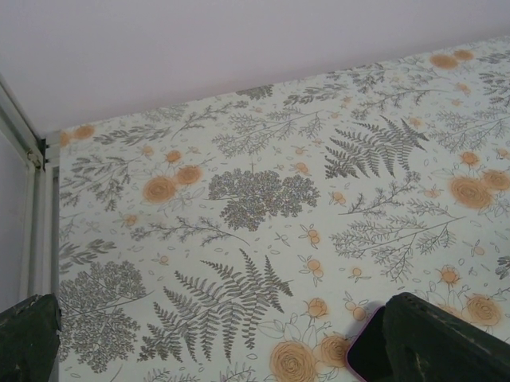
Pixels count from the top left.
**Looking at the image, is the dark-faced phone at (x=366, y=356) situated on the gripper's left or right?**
Right

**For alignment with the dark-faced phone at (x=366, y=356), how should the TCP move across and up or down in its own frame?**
Right by 5.0 inches, down by 7.1 inches

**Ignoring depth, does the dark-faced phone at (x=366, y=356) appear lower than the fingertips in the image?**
Yes

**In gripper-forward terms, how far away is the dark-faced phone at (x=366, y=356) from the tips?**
5.3 inches

